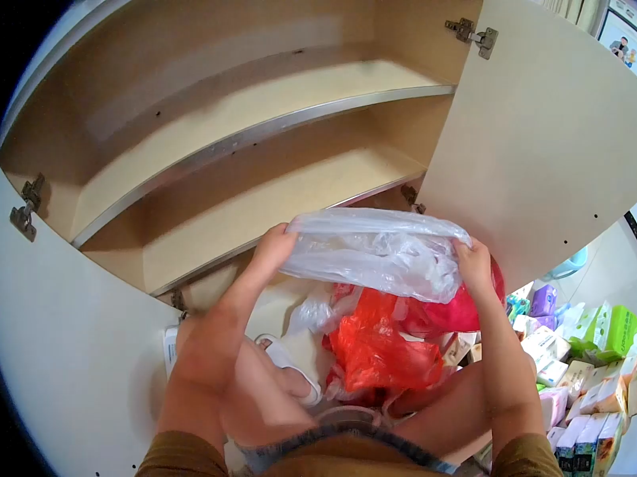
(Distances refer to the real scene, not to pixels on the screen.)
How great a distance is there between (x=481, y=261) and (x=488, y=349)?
0.149m

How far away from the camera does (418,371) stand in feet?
1.638

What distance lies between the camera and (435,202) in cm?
57.2

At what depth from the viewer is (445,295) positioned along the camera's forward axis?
0.372m

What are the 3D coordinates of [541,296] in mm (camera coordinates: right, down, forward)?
(794, 207, 592)

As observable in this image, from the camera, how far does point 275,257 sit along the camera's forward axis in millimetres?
382

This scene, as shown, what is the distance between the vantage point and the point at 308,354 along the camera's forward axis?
667mm

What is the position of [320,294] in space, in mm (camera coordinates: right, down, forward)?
(5, 170, 732)

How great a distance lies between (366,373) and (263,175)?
0.587m

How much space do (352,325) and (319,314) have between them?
129mm

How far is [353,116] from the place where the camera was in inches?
25.31

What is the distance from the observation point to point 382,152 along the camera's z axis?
596 millimetres

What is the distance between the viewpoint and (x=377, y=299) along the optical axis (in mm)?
586

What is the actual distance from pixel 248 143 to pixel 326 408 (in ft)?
2.540

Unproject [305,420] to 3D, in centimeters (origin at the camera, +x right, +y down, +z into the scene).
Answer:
(-3.9, 34.1, 37.0)

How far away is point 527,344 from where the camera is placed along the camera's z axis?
16.03 inches

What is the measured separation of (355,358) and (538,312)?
667 mm

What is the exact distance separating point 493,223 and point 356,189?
32.3 cm

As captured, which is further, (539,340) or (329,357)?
(329,357)
